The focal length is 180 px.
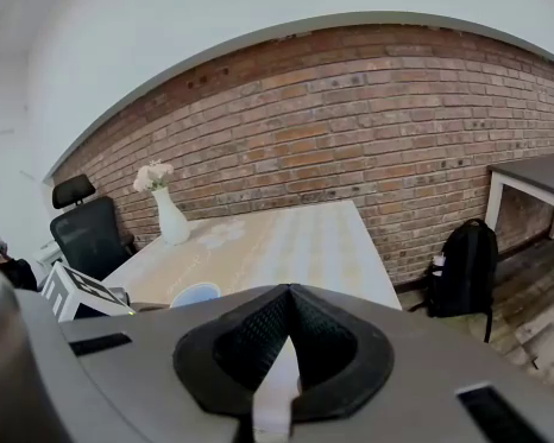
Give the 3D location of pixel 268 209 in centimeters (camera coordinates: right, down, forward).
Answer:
(-4.4, -5.8, 88.4)

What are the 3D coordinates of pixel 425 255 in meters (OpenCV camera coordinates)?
(0.845, 0.224, 0.854)

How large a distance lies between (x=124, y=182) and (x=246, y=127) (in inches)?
37.66

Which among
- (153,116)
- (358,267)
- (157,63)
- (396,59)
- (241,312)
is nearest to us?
(241,312)

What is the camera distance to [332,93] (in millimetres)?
594

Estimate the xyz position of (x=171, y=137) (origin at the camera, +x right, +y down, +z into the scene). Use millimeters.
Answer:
(-557, -424, 805)

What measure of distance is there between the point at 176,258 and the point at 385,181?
87.4cm

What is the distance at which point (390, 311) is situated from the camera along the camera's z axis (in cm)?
6.8

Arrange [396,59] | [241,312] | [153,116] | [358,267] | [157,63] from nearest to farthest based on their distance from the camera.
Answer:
[241,312] → [358,267] → [396,59] → [157,63] → [153,116]

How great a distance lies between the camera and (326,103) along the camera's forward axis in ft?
2.03

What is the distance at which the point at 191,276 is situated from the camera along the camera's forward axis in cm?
43.2

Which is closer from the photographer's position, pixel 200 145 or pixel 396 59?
pixel 396 59

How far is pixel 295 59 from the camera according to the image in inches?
21.87

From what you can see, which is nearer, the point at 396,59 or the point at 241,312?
the point at 241,312

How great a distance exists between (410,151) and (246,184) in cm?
77.5

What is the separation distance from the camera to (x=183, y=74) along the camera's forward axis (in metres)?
0.65

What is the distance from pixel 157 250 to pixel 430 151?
1.21 m

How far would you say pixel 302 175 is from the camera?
0.78 meters

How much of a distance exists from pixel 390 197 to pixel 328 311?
0.85 metres

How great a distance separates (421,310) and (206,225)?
50.69 inches

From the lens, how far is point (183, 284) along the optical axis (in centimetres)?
40.7

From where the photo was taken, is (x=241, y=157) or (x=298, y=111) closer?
(x=298, y=111)

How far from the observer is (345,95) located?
588 millimetres
